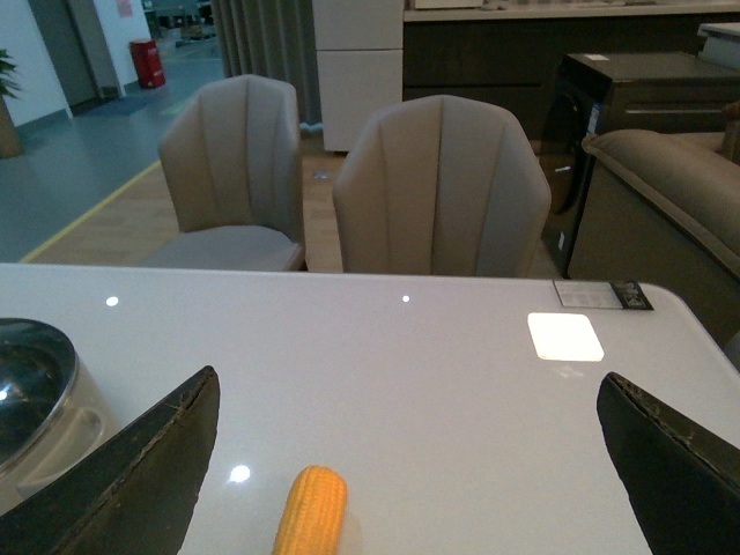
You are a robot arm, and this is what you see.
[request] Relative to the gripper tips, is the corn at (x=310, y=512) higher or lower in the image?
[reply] Lower.
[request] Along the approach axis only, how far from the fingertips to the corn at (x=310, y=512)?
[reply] 0.154 metres forward.
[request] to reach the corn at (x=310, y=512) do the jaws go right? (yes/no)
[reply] No.
